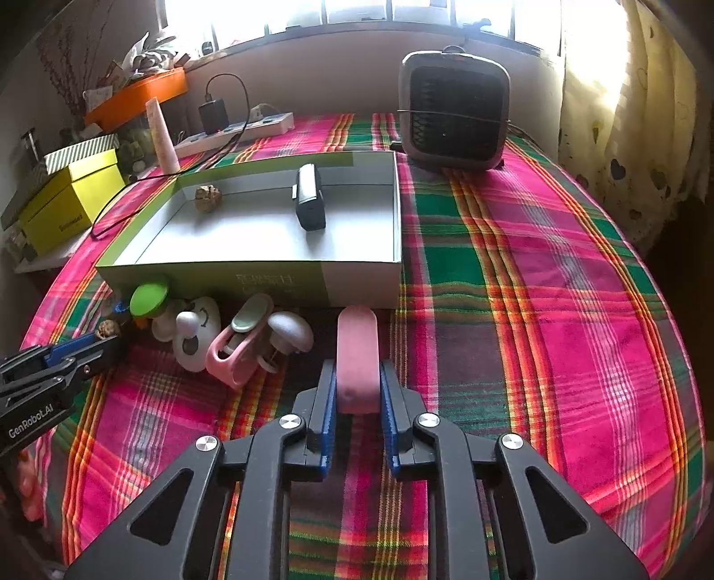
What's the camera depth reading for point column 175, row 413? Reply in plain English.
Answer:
It's roughly 118 millimeters from the lens.
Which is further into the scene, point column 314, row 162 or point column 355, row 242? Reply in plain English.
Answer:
Looks like point column 314, row 162.
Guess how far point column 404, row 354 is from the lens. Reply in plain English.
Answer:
It's 136 millimeters away.
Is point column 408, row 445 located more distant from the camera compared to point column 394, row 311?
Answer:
no
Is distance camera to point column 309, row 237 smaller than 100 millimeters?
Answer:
no
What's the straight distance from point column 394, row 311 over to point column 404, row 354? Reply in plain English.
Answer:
About 27 millimeters.
